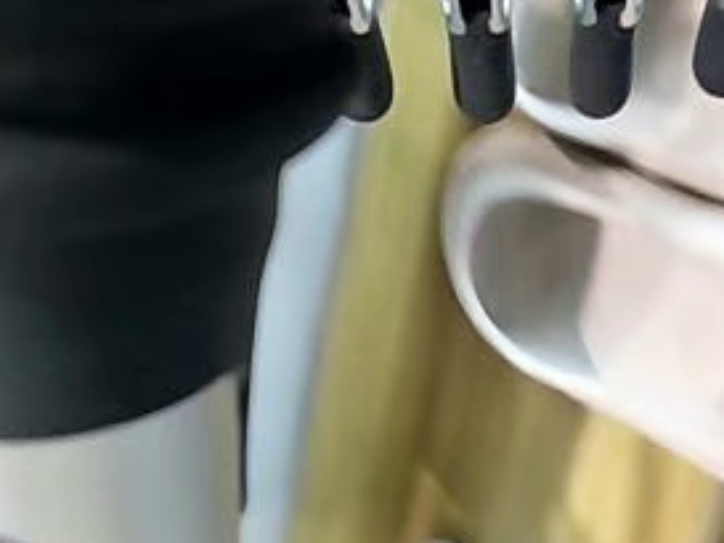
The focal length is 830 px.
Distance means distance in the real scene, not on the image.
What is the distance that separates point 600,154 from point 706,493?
127 millimetres

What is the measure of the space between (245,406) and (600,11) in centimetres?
12.0

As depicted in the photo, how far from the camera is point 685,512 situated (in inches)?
11.43

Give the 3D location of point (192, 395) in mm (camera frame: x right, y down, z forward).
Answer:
(-11, 9, 58)

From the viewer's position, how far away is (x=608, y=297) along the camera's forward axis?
11.55 inches

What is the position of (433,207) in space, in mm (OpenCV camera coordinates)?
(35, -30, 386)

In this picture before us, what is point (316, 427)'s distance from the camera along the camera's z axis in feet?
1.298

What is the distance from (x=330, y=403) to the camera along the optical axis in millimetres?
395

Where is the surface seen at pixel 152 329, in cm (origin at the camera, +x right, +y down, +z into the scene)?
(-1.3, 0.4, 5.4)

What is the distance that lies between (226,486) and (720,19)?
0.439 ft

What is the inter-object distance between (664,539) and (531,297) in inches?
4.06

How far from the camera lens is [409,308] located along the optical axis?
0.397 meters

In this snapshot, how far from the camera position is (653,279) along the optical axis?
275mm

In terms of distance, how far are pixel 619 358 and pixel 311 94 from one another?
0.819 feet

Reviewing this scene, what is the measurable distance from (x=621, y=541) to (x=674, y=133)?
0.537 ft

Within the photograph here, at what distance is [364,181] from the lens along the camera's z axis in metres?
0.364

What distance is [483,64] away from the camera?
161 millimetres

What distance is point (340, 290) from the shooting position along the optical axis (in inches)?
14.84
